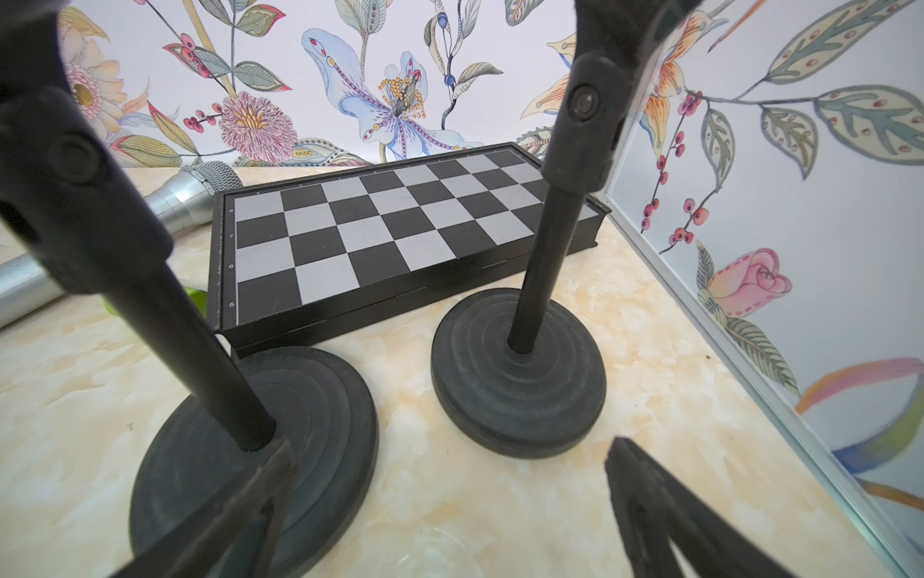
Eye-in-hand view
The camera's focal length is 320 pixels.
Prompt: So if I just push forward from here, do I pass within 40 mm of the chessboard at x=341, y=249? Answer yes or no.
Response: no

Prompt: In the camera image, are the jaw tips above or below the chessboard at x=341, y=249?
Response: below

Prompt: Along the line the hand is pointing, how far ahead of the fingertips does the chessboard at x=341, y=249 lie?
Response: 166 mm

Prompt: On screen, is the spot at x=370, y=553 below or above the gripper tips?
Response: below

